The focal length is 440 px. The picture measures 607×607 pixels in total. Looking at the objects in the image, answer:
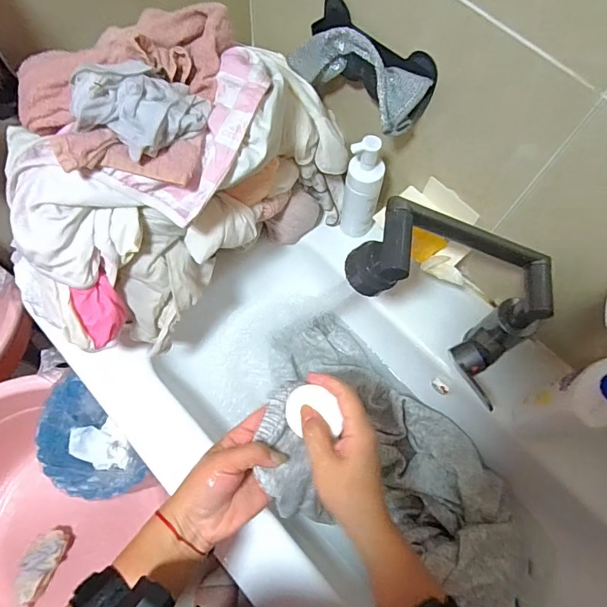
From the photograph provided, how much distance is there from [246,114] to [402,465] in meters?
0.48

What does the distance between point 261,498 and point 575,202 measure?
16.40 inches

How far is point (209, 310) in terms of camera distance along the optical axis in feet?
2.18

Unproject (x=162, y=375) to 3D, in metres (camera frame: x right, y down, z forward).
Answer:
(-0.187, 0.095, 0.587)

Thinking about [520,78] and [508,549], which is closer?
[520,78]

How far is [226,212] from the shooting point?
1.628 feet

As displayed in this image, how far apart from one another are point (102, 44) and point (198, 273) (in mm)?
246

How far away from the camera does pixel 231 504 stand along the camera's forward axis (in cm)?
40.7

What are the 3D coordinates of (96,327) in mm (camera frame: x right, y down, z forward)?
(-221, 25, 473)

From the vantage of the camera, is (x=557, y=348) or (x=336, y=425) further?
(x=557, y=348)

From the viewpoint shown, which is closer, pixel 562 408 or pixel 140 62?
pixel 140 62

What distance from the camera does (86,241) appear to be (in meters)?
0.44

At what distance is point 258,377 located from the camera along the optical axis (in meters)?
0.67

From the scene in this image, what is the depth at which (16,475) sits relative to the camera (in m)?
0.83

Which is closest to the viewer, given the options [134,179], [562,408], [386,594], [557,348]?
[386,594]

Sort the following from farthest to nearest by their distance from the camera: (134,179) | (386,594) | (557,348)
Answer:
(557,348) > (134,179) > (386,594)

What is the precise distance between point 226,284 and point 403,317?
0.874 feet

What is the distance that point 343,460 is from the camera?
0.40 metres

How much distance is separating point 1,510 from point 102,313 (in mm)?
611

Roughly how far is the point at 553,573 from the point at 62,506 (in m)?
0.84

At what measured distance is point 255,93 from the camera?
0.43 meters

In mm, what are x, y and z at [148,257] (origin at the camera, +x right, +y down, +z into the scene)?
(-164, -49, 468)

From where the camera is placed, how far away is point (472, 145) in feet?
1.60
